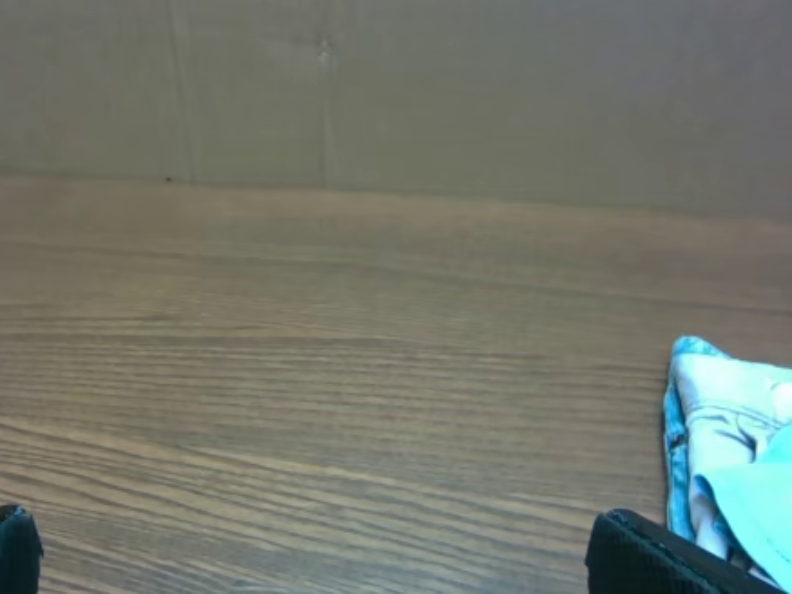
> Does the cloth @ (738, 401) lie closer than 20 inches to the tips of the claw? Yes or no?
Yes
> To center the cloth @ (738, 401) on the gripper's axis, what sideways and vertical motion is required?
Right: 8.6 inches, then down: 3.5 inches
